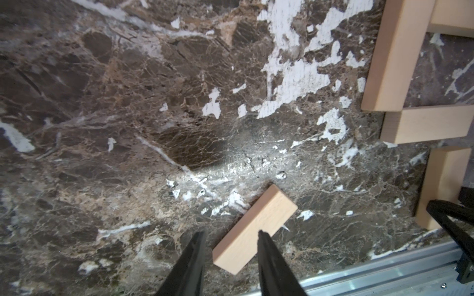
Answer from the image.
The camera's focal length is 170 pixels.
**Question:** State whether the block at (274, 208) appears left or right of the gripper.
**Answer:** right

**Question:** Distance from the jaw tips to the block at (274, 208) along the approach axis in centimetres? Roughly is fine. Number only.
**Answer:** 5

